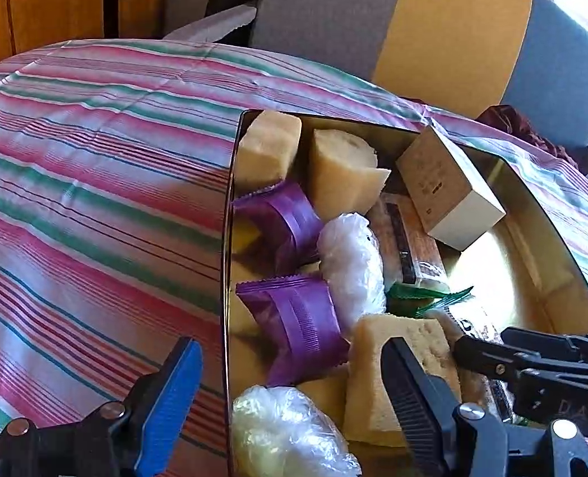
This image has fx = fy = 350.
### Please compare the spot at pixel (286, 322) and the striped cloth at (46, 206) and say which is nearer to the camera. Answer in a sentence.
When the spot at pixel (286, 322) and the striped cloth at (46, 206) are compared by distance to the camera, the closer is the spot at pixel (286, 322).

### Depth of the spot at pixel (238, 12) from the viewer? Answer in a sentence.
As far as I can tell, the spot at pixel (238, 12) is 30.6 inches from the camera.

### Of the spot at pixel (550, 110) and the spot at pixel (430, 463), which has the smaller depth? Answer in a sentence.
Checking the spot at pixel (550, 110) against the spot at pixel (430, 463), the one with less depth is the spot at pixel (430, 463).

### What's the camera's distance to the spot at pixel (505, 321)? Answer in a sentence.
Measured from the camera, the spot at pixel (505, 321) is 9.3 inches away.

